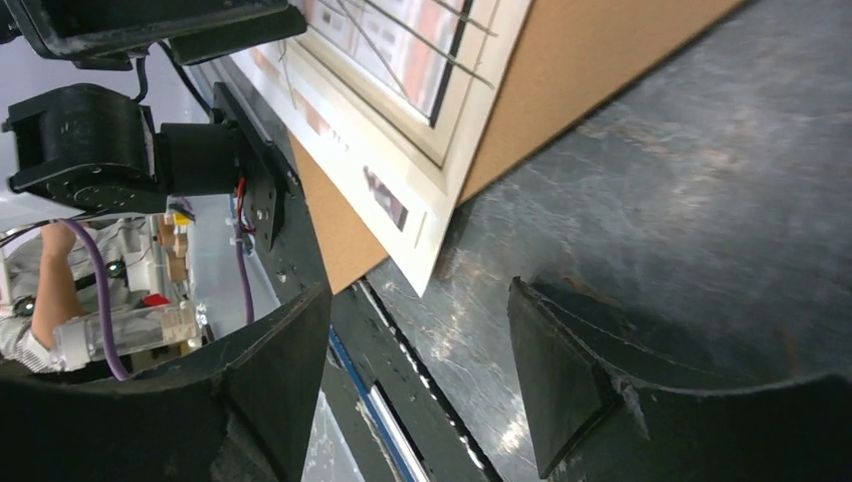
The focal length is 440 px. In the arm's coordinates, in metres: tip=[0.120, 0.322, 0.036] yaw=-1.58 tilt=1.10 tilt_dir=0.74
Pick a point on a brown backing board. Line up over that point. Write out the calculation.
Brown backing board: at (593, 42)
Spot straight below the gripper: (481, 278)
Gap right in the picture ≈ 0.045 m
Gap up in the picture ≈ 0.074 m
Picture right, in the arm's axes = (cos(yaw), sin(yaw)) = (cos(-1.58), sin(-1.58)) = (-0.009, -1.000)
Picture up, in the arm's axes = (-sin(yaw), cos(yaw)) = (1.000, -0.009)
Move = gap right · picture right + gap up · picture up = 0.045 · (-0.009, -1.000) + 0.074 · (1.000, -0.009) = (0.074, -0.046) m
Goal = tip + move = (0.120, 0.322) + (0.074, -0.046) = (0.194, 0.276) m
Length of the move = √(0.074² + (-0.046)²) = 0.087 m
Already lined up (within 0.02 m)? 0.087 ≥ 0.02, so no
